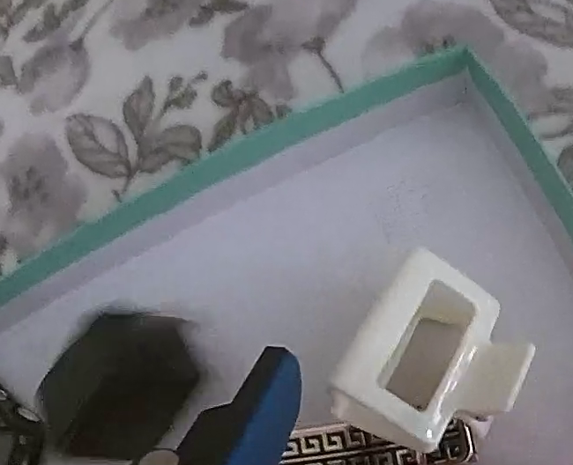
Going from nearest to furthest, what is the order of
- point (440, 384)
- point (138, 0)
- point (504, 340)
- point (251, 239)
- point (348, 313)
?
point (440, 384)
point (504, 340)
point (348, 313)
point (251, 239)
point (138, 0)

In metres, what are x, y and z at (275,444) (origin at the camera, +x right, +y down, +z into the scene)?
(-0.004, 0.040, 0.099)

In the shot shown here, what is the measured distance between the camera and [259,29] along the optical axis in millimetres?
250

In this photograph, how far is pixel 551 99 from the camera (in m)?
0.193

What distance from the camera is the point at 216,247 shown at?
21.4cm

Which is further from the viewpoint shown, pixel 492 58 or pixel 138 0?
pixel 138 0

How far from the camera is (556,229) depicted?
0.166m

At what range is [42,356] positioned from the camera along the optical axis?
0.228 m

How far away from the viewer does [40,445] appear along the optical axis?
8.12 inches

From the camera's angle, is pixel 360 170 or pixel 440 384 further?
pixel 360 170

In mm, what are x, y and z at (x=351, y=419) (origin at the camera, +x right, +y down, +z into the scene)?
(17, 55, 152)

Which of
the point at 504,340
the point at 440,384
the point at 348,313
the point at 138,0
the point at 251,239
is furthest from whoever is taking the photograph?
the point at 138,0

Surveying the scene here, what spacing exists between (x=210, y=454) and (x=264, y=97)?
17.9 centimetres

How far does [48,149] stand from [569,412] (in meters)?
0.268

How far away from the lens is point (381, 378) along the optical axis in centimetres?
15.0

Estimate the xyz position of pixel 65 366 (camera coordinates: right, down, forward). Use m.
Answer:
(-0.078, 0.045, 0.171)

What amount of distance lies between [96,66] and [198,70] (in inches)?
2.77

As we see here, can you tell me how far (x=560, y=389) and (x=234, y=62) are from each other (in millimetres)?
197

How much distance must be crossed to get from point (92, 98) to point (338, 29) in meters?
0.134

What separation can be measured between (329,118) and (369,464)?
0.390 feet

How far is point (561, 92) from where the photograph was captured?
0.632ft

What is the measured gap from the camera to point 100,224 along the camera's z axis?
0.205m

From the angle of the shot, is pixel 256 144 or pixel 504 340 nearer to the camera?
pixel 504 340
